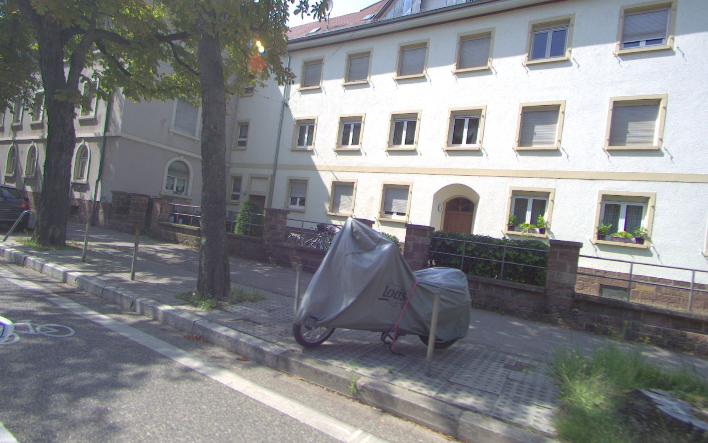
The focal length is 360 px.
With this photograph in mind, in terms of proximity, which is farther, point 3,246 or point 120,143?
point 120,143

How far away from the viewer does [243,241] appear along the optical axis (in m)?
11.6

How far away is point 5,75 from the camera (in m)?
14.7

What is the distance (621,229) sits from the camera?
1172cm

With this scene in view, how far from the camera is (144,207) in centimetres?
1517

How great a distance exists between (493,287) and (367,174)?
969cm

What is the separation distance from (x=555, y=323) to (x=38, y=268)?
1025cm

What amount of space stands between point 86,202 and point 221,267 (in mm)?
15419

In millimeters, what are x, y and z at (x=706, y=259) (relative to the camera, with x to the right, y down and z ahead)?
(10143, 789, 10517)

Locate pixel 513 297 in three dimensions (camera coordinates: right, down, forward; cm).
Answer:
(324, 131, 749)

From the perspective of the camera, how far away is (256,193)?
64.8 feet

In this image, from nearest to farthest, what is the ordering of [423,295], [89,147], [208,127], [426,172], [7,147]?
[423,295]
[208,127]
[426,172]
[89,147]
[7,147]

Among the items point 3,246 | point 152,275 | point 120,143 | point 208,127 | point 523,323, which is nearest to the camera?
point 208,127

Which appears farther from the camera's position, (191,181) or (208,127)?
(191,181)

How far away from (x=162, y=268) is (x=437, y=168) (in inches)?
416

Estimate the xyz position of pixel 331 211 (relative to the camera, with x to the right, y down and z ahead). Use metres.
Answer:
(-1.15, -0.92, 17.42)

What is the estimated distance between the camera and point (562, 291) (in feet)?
23.3

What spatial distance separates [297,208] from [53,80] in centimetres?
1096

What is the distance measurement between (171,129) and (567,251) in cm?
1777

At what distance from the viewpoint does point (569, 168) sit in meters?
12.4

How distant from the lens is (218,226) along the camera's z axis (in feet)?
19.2

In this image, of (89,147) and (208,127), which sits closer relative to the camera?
(208,127)

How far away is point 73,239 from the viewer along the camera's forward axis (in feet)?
37.0
